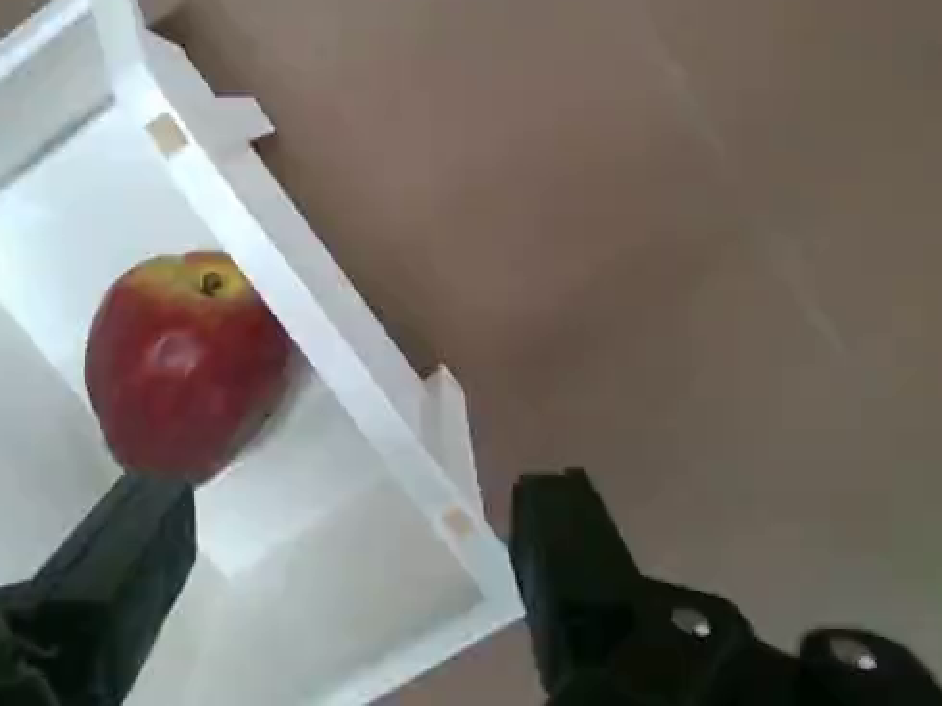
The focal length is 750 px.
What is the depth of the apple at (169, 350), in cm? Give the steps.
True size ≈ 7.5 cm
Opposite edges: (117, 280), (241, 449)
Apparent size = √((241 - 117)² + (449 - 280)²) = 210 px
Depth = focal length · true size / apparent size = 750 · 7.5 / 210 = 26.8 cm
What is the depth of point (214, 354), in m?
0.249
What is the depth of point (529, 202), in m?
0.304
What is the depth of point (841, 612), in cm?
34.1
